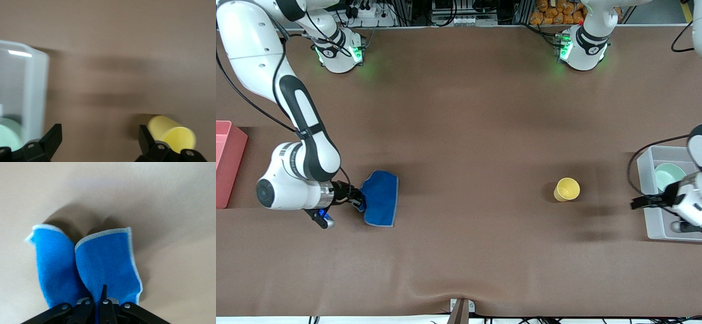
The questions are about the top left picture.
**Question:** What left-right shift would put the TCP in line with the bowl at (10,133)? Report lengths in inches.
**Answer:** 8.0 inches left.

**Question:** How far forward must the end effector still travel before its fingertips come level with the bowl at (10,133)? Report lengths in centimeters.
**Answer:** 11.2 centimeters in the pointing direction.

